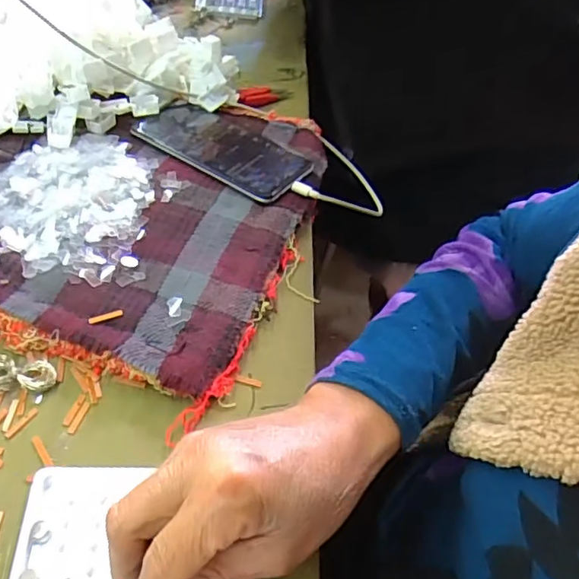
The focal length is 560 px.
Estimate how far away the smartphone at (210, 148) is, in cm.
50.8
